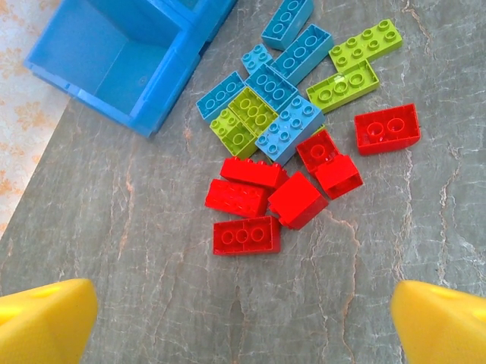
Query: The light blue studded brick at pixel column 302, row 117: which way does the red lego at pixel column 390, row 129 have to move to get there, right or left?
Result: Left.
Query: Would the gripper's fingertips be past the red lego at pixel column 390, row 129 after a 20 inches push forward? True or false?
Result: True.
